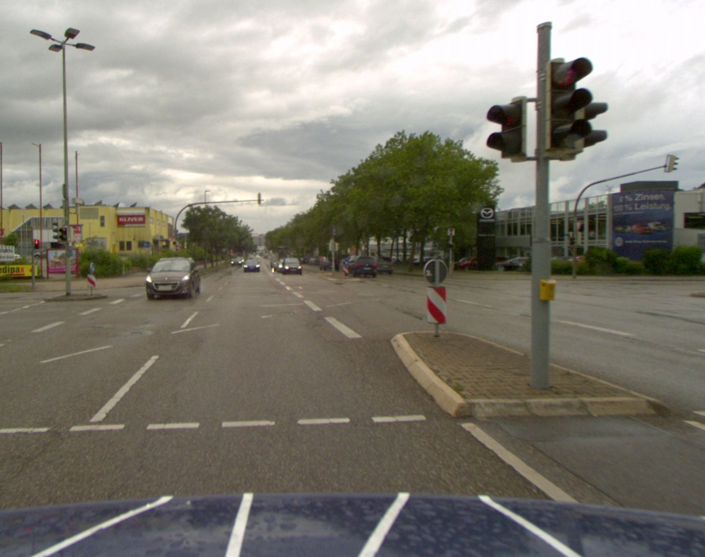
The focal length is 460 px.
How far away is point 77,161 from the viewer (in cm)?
2860

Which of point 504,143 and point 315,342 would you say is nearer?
point 504,143

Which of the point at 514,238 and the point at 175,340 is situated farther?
the point at 514,238

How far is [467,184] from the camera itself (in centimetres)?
4410

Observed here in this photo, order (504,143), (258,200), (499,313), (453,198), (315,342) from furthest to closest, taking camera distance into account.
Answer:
(453,198) > (258,200) > (499,313) > (315,342) > (504,143)

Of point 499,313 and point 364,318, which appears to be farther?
point 499,313

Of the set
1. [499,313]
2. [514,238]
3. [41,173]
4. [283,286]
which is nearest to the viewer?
[499,313]

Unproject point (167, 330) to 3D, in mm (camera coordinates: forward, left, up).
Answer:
(10052, 4346, -1234)

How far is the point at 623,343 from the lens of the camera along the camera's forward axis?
31.6 feet

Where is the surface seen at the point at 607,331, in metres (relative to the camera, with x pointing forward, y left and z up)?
(11.04, -5.03, -1.07)

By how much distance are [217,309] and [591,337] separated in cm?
979

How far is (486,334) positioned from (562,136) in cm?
607

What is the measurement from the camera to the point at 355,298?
1759 centimetres

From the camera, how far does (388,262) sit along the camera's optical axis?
43145mm

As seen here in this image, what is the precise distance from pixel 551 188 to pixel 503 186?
146ft

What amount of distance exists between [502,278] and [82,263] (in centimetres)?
3006

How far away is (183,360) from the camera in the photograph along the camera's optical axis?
7.22 meters

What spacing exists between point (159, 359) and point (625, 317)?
11.5m

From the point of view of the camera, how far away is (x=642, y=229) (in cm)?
4180

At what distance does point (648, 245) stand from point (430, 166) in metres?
17.4

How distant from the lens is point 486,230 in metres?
45.4

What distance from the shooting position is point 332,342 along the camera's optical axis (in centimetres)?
879

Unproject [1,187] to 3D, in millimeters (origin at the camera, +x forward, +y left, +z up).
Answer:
(25073, 22382, 5826)
